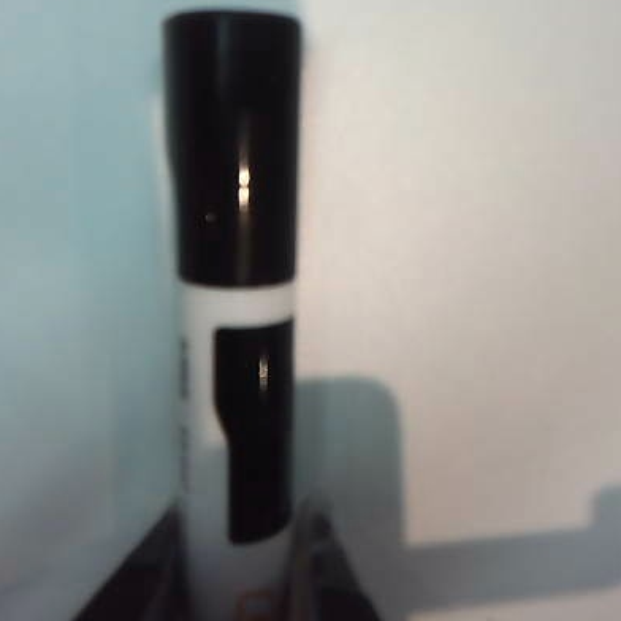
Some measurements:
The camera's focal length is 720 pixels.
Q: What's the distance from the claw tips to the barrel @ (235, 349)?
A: Roughly 0.030 metres.
